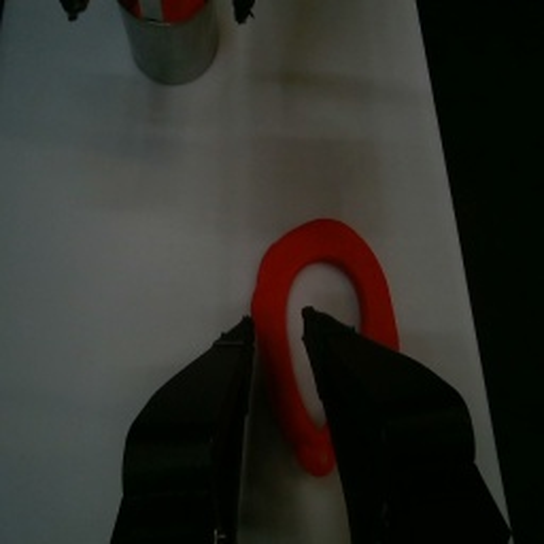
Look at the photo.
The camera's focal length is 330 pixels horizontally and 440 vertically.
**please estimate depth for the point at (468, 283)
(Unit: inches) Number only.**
6.8

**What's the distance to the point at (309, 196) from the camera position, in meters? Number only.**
0.176

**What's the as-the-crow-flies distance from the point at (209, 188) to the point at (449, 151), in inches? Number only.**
5.4

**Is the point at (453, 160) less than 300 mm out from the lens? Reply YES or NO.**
YES

